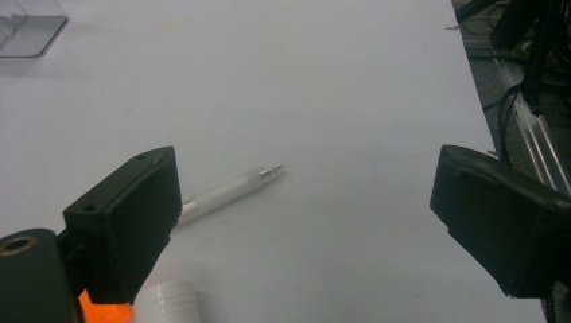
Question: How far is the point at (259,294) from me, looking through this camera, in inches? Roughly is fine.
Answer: ~6 in

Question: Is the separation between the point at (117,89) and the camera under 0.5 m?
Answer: yes

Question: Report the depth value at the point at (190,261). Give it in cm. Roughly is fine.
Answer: ~15 cm

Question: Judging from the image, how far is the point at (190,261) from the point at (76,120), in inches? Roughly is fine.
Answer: ~6 in

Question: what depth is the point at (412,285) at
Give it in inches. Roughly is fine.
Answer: ~6 in

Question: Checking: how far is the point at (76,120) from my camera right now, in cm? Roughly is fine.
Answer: ~21 cm

